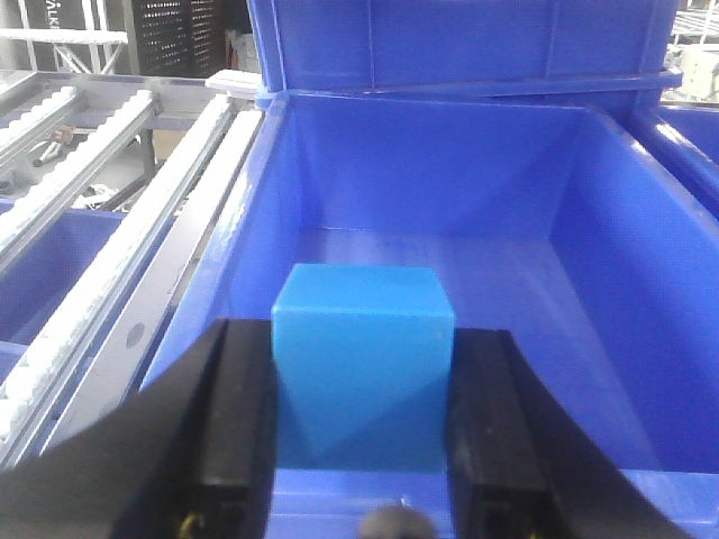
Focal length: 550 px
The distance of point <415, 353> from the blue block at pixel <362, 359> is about 0.4 inches.
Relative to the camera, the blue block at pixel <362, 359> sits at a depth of 4.2 inches.
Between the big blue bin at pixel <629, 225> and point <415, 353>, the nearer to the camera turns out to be point <415, 353>.
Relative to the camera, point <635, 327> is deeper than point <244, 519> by 15.1 inches.
